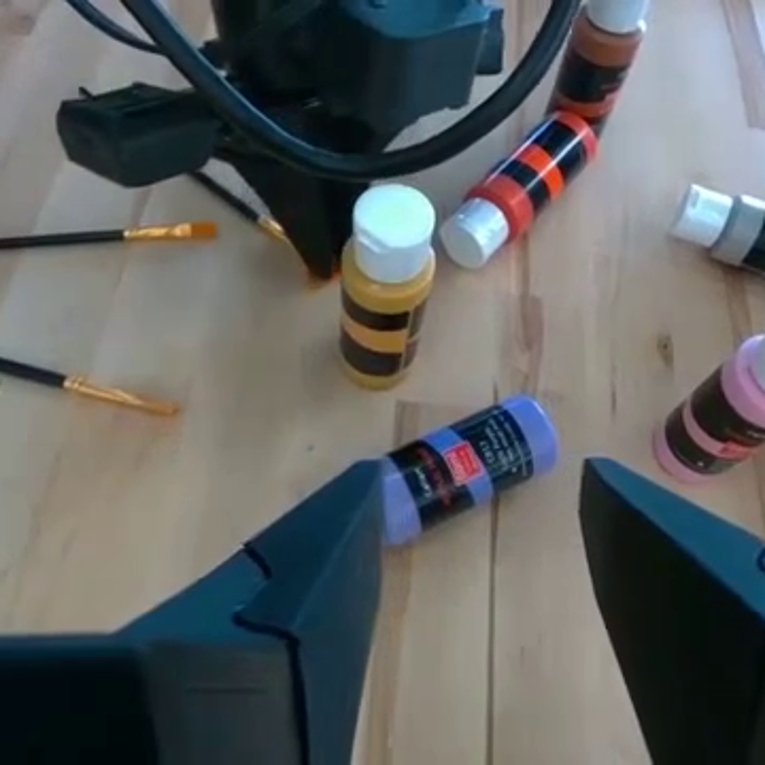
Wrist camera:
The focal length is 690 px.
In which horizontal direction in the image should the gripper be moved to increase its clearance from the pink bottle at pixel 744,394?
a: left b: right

a

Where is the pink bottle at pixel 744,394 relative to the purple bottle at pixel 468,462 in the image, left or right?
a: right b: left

a

